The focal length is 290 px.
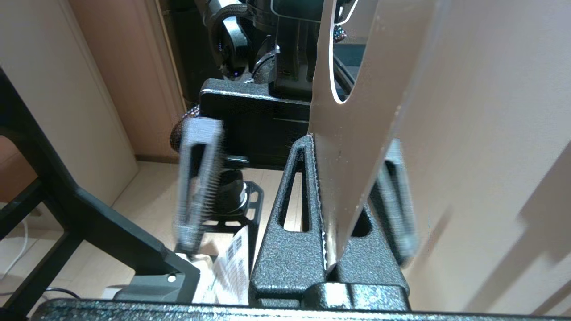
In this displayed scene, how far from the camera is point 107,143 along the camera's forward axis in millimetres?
1347

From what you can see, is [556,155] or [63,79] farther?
[63,79]

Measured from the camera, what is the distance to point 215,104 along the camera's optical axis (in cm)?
16.4

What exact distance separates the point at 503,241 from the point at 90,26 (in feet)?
4.967

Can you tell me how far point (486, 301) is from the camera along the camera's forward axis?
0.437 metres

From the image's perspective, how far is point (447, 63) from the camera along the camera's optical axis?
573 mm

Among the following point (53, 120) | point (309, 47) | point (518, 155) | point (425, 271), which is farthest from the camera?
point (53, 120)

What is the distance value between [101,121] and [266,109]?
141.9 centimetres

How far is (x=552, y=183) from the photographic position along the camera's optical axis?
0.318m

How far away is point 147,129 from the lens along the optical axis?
1478 millimetres

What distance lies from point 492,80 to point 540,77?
0.096 meters

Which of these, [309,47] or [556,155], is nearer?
[309,47]

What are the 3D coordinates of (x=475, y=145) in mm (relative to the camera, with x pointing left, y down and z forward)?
(-312, -29, 471)

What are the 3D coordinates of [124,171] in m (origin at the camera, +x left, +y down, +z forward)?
(0.813, 0.041, 1.443)

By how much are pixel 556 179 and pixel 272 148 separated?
1.092ft

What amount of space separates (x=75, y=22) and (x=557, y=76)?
1524 millimetres

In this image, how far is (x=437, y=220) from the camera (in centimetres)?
60.7

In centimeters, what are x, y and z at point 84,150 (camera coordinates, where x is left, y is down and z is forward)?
(86.2, -5.7, 122.5)

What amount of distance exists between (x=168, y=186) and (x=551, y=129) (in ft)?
4.777

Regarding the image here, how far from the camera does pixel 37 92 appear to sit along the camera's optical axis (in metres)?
1.041

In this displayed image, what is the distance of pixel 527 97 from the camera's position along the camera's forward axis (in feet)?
1.167

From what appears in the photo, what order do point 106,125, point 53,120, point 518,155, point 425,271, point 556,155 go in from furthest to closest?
1. point 106,125
2. point 53,120
3. point 425,271
4. point 518,155
5. point 556,155
